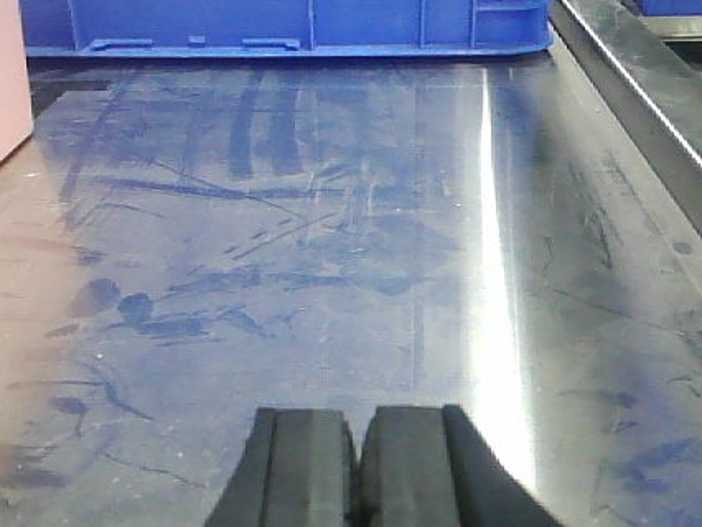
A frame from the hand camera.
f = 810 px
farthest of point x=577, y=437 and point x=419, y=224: point x=419, y=224
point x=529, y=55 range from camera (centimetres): 51.6
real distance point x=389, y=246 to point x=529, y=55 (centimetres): 25.8
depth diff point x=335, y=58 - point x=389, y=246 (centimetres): 19.4
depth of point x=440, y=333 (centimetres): 26.4
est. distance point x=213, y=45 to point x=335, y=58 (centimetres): 7.6
